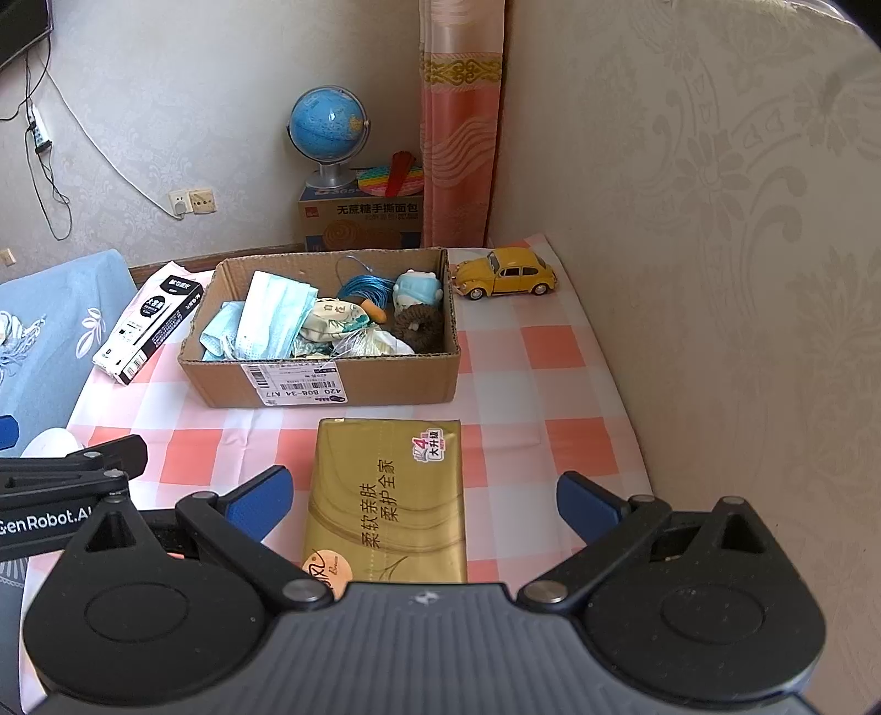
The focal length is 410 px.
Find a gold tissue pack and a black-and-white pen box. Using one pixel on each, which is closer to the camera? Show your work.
Gold tissue pack: at (389, 495), depth ≈ 23.3 cm
Black-and-white pen box: at (149, 319), depth ≈ 39.1 cm
Compare the depths: 23.3 < 39.1
Answer: gold tissue pack
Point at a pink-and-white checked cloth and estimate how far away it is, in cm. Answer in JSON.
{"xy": [556, 352], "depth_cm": 38.7}
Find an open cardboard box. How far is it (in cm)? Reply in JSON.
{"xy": [331, 380], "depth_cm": 31.0}
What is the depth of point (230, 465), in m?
0.31
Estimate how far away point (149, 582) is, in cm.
4.8
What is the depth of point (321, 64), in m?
0.86
